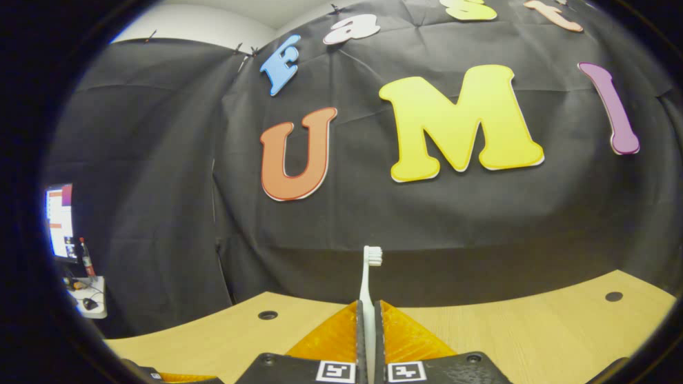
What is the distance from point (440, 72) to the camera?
0.46 m

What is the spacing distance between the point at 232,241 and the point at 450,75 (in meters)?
1.02

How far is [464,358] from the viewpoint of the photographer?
51 millimetres

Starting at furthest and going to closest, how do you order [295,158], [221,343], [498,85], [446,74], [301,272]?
[295,158]
[301,272]
[446,74]
[498,85]
[221,343]

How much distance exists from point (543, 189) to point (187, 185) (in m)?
1.25

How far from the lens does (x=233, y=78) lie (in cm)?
98.0

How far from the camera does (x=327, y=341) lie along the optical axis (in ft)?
0.27

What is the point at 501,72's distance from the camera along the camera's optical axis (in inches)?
14.22

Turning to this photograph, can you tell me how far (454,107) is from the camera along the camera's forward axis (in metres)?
0.44

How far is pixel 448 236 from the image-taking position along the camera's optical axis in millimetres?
424

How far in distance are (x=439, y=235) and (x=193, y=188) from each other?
1.01m

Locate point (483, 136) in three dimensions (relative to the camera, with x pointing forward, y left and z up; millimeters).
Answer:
(403, -310, 147)

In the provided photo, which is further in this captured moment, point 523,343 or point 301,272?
point 301,272

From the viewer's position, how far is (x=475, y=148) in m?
0.41

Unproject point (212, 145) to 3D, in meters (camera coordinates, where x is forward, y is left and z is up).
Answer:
(0.935, 0.643, 0.267)

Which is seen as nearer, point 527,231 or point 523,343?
point 523,343

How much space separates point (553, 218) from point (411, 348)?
18.34 inches

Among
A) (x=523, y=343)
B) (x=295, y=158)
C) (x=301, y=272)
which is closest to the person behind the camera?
(x=523, y=343)

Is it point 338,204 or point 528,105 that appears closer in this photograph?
point 528,105

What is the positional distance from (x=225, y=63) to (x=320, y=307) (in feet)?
4.64

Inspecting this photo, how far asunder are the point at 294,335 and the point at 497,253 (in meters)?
0.49

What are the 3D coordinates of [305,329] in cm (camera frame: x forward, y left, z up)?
(40.1, 9.5, -34.6)

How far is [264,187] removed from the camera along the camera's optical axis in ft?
2.49
